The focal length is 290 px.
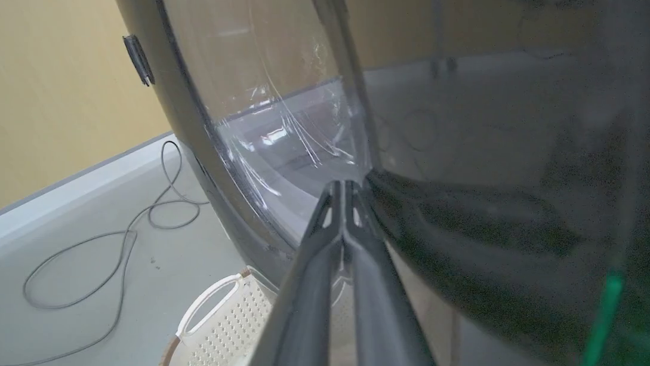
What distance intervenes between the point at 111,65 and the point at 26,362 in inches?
30.29

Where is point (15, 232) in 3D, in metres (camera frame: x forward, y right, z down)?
(0.813, -0.870, 0.140)

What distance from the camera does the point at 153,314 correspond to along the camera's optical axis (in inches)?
23.83

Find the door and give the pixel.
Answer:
[196,125]

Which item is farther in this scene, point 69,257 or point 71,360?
point 69,257

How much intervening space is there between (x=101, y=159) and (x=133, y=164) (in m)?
0.094

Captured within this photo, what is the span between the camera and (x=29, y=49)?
2.332ft

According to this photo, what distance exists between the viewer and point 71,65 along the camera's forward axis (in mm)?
793

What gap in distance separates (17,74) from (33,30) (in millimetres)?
118

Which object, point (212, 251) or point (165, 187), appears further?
point (165, 187)

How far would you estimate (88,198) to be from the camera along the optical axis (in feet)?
2.980

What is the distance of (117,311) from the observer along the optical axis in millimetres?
615

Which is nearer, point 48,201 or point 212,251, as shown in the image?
point 212,251

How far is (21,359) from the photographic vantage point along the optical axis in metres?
0.550

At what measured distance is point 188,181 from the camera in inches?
36.77

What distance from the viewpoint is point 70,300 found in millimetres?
643

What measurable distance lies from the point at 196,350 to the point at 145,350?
6.98 inches

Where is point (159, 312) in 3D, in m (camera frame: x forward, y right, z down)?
(0.608, -0.338, 0.264)
